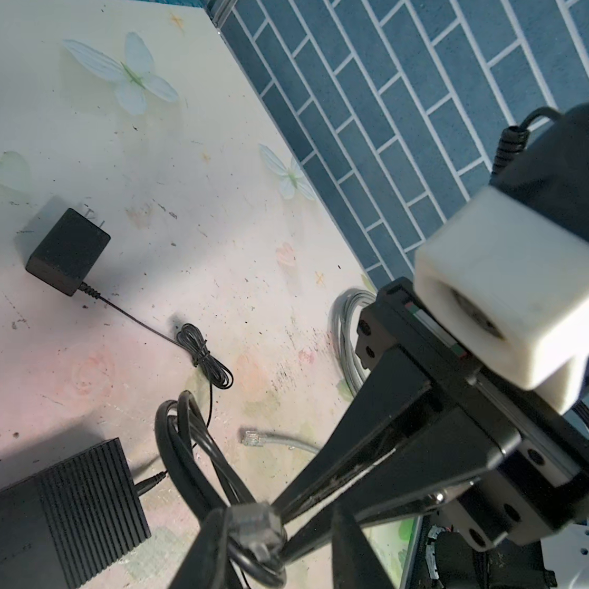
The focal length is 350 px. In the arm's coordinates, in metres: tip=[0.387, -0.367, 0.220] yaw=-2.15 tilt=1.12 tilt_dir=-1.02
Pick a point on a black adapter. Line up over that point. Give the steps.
Black adapter: at (64, 258)
Going straight down, the gripper lands at: (76, 521)
Error right in the picture ≈ -0.046 m
Error up in the picture ≈ 0.156 m
Picture right, in the arm's axes = (cos(yaw), sin(yaw)) = (cos(-2.15), sin(-2.15)) = (-0.547, -0.837)
Picture up, in the arm's axes = (-sin(yaw), cos(yaw)) = (0.837, -0.547)
Move = error right × picture right + error up × picture up = -0.046 × (-0.547, -0.837) + 0.156 × (0.837, -0.547) = (0.156, -0.047) m
New position = tip + move = (0.387, -0.367) + (0.156, -0.047) = (0.543, -0.414) m
Distance to move = √(0.156² + (-0.047)²) = 0.163 m
Lined up before moving (within 0.02 m)? 0.163 ≥ 0.02, so no
